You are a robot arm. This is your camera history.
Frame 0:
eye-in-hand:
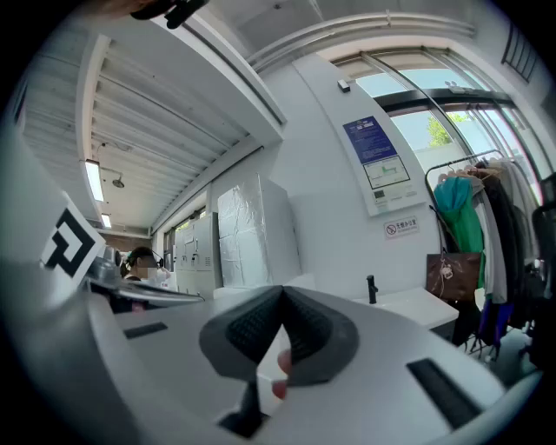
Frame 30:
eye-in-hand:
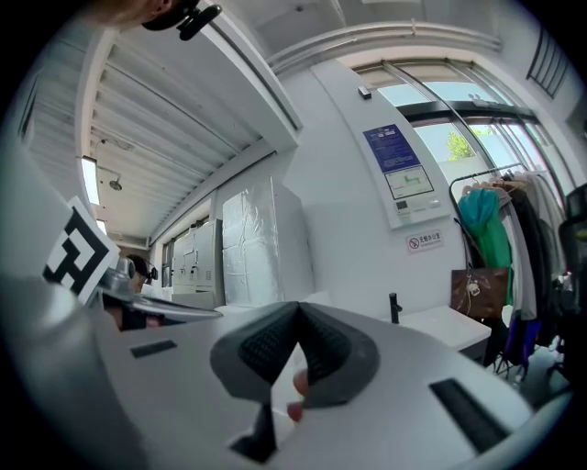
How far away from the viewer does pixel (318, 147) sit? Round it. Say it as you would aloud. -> One hundred twenty-two centimetres.
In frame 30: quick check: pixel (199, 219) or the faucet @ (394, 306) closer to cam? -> The faucet @ (394, 306).
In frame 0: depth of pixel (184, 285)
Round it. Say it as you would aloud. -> One hundred eleven centimetres.
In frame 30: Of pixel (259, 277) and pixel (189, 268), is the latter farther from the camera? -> Yep.
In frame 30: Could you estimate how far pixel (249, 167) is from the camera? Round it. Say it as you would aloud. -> One hundred sixty-four centimetres.
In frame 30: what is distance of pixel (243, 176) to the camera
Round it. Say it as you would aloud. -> One hundred sixty-five centimetres.
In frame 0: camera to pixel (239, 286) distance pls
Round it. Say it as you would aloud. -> Seventy-four centimetres.
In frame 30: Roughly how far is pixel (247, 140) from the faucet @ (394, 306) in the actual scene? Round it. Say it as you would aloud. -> Two hundred twelve centimetres.
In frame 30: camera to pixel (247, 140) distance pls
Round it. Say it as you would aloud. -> One hundred forty-eight centimetres.
